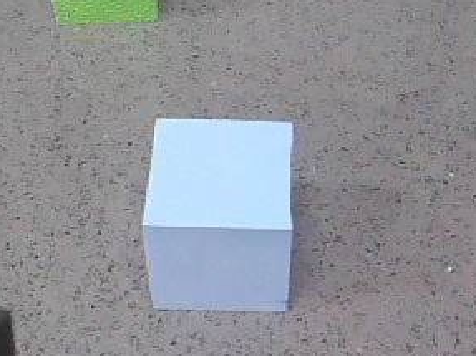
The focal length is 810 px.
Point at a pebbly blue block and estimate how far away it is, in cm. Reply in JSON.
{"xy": [218, 230], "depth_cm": 31.8}
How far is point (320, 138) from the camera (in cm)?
43.7
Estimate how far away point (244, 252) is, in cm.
32.8
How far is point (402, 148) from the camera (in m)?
0.432
